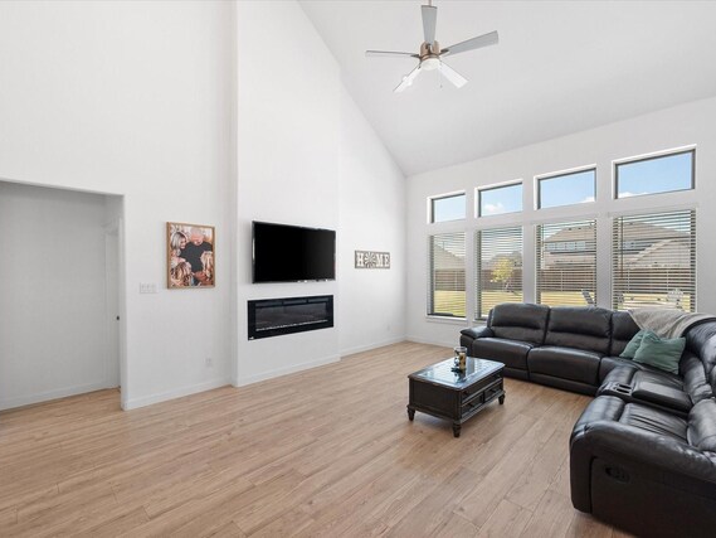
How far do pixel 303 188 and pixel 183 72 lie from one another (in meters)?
2.07

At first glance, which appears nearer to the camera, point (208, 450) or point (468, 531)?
point (468, 531)

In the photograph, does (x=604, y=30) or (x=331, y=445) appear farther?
(x=604, y=30)

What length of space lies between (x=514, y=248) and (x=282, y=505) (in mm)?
5397

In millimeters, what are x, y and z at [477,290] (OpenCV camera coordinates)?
(2334, 416, 6570)

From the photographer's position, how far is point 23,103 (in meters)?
3.42

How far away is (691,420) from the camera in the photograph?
7.72 feet

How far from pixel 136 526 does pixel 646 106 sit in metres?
6.94

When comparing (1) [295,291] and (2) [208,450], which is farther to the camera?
(1) [295,291]

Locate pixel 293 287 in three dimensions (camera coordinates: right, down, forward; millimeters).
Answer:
(-964, 289, 5303)

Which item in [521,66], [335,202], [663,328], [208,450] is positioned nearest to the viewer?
[208,450]

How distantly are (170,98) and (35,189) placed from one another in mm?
1829

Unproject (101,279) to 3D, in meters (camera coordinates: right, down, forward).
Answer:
(-3.28, 0.13, 4.57)

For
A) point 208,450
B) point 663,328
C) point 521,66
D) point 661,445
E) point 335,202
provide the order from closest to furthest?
1. point 661,445
2. point 208,450
3. point 663,328
4. point 521,66
5. point 335,202

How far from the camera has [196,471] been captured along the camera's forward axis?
8.81 feet

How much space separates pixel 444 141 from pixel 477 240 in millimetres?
1962

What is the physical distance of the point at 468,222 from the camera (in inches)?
260

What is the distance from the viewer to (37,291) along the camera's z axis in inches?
163

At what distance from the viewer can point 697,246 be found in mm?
4308

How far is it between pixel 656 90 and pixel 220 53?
5.78 m

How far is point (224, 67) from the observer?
4.76m

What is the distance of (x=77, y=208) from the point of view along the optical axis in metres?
4.39

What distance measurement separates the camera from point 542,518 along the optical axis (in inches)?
81.6
